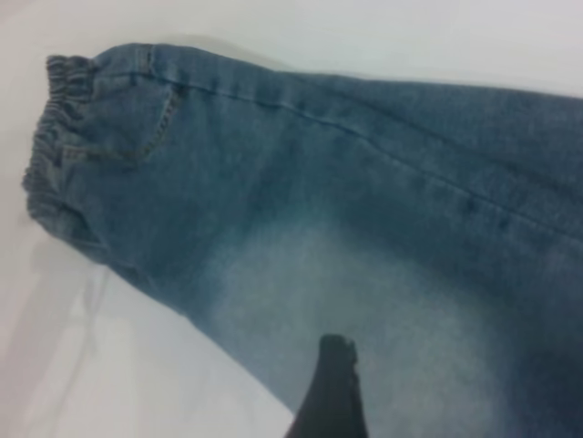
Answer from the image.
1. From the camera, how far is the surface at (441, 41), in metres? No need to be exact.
0.29
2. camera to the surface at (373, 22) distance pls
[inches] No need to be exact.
13
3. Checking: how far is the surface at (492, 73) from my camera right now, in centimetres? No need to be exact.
27
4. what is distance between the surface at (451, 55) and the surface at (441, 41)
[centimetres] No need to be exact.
1
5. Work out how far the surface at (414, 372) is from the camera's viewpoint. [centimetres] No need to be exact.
23
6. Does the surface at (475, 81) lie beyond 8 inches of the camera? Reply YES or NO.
YES.
